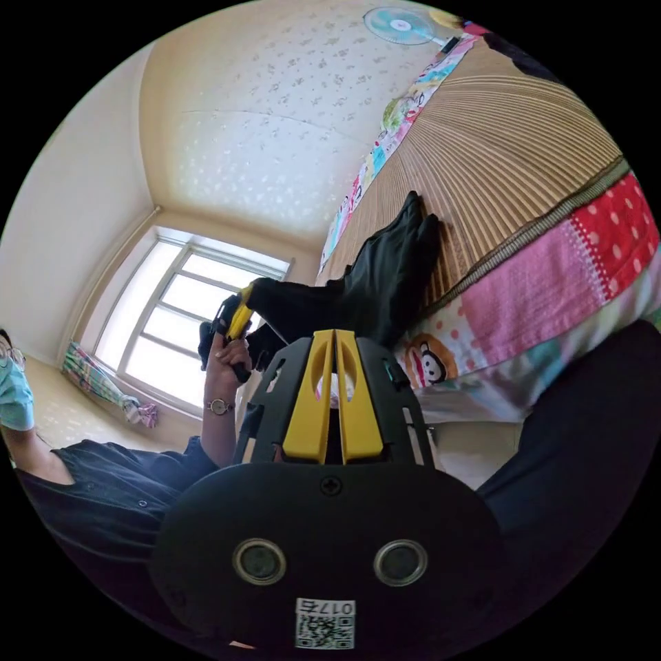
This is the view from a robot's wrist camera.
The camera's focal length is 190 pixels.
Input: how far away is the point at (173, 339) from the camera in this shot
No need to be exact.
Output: 149 cm from the camera.
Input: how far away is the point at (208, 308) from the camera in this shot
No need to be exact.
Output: 169 cm from the camera.
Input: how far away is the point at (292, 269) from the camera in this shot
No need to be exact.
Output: 189 cm from the camera.
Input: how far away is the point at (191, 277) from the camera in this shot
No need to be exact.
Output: 172 cm from the camera.
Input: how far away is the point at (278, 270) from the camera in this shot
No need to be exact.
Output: 204 cm from the camera.
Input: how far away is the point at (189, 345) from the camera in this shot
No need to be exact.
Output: 153 cm from the camera.
